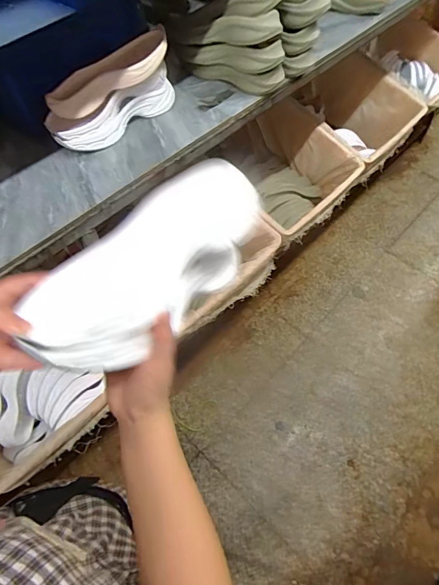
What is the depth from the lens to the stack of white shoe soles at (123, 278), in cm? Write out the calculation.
Edge pixels: (37, 360), (255, 189)
Real size across the view ≈ 29.6 cm
Size in pixels = √((255 - 37)² + (360 - 189)²) = 277 px
Focal length ≈ 380 px
Depth = focal length · real size / size in pixels = 380 · 29.6 / 277 = 40.6 cm
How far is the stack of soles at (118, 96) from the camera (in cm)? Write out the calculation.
Edge pixels: (44, 124), (165, 55)
Real size across the view ≈ 27.4 cm
Size in pixels = √((165 - 44)² + (124 - 55)²) = 139 px
Depth = focal length · real size / size in pixels = 380 · 27.4 / 139 = 74.9 cm
